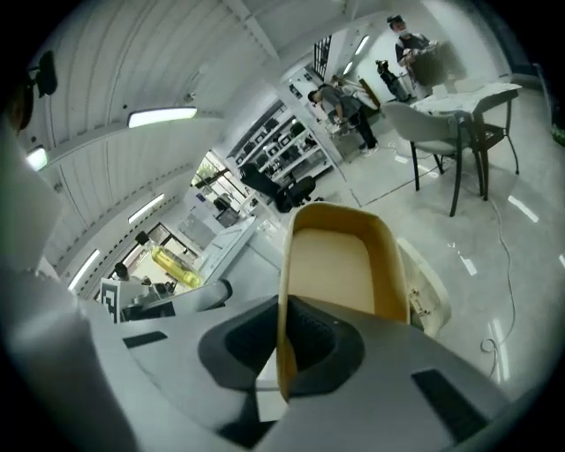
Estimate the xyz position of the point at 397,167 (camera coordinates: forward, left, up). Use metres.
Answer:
(1.242, -1.356, 0.752)

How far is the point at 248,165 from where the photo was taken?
1602 millimetres

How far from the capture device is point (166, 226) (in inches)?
152.22

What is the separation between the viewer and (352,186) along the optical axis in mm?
1681

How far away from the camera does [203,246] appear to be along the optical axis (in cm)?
424.9

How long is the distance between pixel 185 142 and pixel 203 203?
11.034ft

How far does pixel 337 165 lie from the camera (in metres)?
2.708

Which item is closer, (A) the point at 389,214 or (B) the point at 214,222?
(A) the point at 389,214

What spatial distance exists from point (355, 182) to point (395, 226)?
1088 millimetres

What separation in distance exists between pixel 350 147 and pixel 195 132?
145.19 inches

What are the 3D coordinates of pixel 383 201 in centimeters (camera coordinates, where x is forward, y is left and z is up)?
(110.1, -94.4, 26.8)

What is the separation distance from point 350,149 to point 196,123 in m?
3.556

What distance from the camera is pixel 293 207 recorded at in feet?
4.985

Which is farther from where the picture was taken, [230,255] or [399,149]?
[399,149]

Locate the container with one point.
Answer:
(339, 264)

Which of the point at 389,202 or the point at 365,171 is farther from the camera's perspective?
the point at 365,171

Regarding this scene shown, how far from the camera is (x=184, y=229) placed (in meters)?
3.978

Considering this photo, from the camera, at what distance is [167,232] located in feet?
13.043
